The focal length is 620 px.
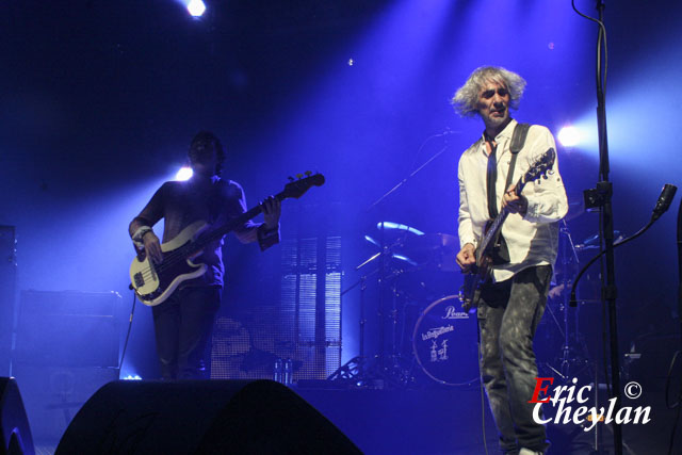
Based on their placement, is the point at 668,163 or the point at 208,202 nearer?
the point at 208,202

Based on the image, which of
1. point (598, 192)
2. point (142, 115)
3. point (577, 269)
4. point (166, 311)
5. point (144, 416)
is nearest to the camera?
point (144, 416)

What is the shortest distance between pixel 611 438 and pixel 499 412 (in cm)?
167

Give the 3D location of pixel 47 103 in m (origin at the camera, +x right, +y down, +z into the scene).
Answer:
(-3.25, -1.37, 6.85)

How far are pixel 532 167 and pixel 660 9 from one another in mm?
4787

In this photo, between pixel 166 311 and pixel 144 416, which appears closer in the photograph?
pixel 144 416

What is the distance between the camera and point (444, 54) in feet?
24.3

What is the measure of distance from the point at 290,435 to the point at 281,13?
22.7 ft

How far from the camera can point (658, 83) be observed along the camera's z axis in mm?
6742

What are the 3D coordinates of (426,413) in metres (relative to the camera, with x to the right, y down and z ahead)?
(0.69, 1.49, 4.95)

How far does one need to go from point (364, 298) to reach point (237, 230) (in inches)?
163

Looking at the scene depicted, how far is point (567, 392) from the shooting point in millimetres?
5109

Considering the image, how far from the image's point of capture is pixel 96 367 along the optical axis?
18.9 ft

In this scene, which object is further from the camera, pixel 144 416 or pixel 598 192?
pixel 598 192

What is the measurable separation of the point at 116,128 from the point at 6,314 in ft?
8.53

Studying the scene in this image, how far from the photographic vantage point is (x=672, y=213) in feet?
22.8

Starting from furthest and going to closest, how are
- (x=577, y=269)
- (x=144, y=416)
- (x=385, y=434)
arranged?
(x=577, y=269) > (x=385, y=434) > (x=144, y=416)

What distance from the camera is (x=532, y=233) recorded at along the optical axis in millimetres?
3055

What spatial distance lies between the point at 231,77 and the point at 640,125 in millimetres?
4822

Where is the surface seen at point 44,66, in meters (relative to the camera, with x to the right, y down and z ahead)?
(-3.25, -1.76, 6.78)

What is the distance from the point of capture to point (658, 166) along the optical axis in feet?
22.7

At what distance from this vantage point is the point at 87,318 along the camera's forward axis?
5.82 meters

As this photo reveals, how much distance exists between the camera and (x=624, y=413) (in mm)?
4141
